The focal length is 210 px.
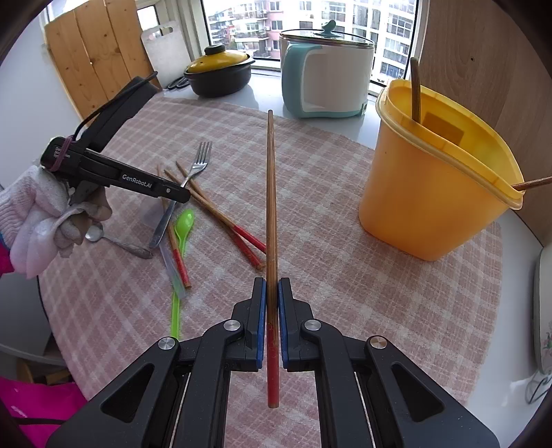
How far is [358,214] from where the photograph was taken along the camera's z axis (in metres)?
0.23

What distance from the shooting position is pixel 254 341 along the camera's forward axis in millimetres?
72

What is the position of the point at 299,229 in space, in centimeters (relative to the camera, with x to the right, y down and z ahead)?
(2.9, 0.0, 22.5)

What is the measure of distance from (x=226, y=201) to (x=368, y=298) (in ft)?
0.63

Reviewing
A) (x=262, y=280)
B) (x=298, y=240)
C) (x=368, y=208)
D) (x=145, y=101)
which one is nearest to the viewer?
(x=262, y=280)

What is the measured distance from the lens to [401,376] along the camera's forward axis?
1.93 inches

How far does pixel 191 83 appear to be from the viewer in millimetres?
384

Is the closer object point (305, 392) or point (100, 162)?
point (100, 162)

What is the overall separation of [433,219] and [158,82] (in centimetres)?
76.2

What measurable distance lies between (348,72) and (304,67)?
0.08 m

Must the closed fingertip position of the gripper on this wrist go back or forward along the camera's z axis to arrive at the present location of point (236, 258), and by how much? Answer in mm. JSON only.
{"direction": "forward", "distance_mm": 85}

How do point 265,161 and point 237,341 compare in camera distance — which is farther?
point 265,161

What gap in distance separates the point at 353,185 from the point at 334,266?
112mm

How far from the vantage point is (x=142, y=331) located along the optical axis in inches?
6.97

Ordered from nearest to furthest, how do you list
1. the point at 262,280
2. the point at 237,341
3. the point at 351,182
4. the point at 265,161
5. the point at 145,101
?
the point at 237,341 < the point at 262,280 < the point at 145,101 < the point at 351,182 < the point at 265,161

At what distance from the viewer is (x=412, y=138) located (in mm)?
98

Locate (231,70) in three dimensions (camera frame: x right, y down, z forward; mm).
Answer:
(-85, -336, 351)

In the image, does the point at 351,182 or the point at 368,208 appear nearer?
the point at 368,208

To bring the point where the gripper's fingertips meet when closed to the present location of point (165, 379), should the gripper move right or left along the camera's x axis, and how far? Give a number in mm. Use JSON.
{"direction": "left", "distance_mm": 35}

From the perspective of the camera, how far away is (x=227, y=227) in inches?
9.17

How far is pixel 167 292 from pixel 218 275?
61mm

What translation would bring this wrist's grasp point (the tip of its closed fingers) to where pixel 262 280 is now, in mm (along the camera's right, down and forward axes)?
(-6, -8, -15)

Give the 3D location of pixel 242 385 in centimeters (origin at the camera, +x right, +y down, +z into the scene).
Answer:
(-2.6, 13.9, 15.0)

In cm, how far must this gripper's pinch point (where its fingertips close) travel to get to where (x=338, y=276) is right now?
9.3

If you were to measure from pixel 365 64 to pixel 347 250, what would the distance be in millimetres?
301

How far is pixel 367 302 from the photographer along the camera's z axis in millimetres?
180

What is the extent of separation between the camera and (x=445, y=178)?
4.01 inches
